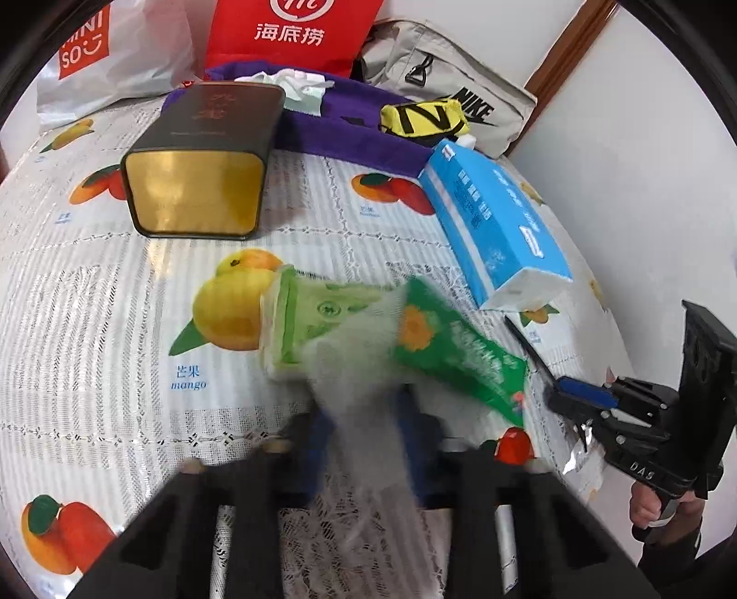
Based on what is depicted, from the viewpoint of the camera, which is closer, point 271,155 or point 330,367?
point 330,367

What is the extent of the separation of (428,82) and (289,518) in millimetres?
519

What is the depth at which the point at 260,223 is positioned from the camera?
6.48 inches

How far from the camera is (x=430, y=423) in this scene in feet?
0.30

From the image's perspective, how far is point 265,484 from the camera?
61mm

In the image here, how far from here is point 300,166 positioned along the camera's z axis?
0.21 meters

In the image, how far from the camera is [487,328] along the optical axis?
192 mm

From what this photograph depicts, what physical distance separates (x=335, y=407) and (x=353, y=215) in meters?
0.15

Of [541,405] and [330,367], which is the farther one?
[541,405]

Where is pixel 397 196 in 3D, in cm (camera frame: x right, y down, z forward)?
(3.0, -11.1, 23.5)

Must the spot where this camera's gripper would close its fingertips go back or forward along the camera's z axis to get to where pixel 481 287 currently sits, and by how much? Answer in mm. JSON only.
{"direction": "forward", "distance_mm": 64}

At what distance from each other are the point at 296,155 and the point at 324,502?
0.827 feet

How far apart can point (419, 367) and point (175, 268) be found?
136 mm

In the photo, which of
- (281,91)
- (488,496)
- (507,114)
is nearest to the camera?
(488,496)

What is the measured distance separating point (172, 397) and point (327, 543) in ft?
0.30

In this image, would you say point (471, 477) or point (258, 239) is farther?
point (258, 239)

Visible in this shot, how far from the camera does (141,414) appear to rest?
0.09 m

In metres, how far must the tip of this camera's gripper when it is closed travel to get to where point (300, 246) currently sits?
0.10

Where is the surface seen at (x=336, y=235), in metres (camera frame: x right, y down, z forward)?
(-0.018, -0.057, 0.182)

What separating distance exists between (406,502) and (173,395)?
0.12 m

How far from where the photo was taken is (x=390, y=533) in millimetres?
104

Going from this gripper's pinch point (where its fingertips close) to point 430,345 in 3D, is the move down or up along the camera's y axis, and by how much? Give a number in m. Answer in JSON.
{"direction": "up", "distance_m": 0.023}

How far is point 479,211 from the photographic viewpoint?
18.9 cm

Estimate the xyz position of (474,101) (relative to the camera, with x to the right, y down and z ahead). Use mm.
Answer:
(185, -366, 342)

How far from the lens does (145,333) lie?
0.349 ft

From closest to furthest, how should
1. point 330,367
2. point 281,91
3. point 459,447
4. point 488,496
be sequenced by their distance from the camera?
point 488,496 → point 459,447 → point 330,367 → point 281,91

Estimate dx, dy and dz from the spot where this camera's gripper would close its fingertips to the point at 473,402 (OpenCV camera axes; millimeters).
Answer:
(64, 14, 22)
